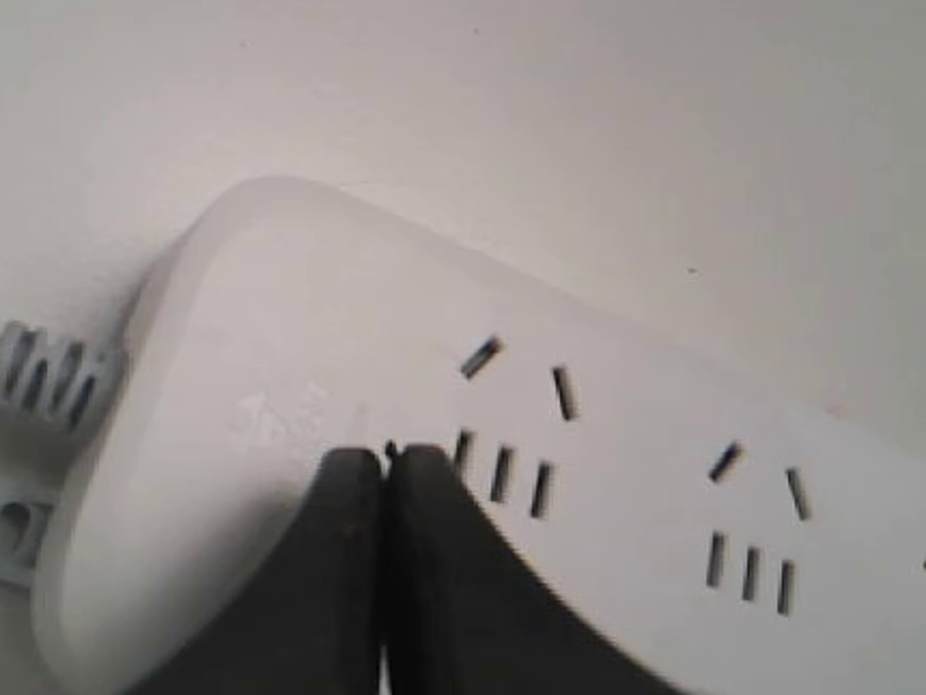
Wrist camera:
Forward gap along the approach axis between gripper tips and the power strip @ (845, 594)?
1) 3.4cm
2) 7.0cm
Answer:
1
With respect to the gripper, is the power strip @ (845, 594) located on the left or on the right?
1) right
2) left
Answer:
1
